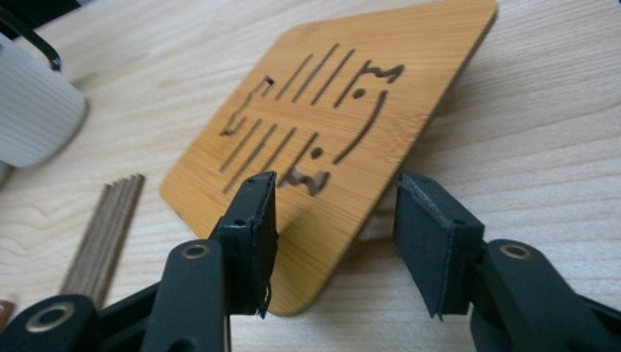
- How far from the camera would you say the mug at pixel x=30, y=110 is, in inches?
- 9.6 in, roughly.
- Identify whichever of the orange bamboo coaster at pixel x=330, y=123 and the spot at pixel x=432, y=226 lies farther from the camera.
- The orange bamboo coaster at pixel x=330, y=123 is farther.
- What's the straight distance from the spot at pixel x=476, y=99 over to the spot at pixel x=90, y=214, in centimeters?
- The distance is about 23.9 cm.
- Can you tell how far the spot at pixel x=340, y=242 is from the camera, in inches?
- Roughly 4.1 in.
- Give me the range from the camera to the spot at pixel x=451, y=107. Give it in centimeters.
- Looks like 14.3 cm.
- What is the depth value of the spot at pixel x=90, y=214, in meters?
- Its depth is about 0.210 m.
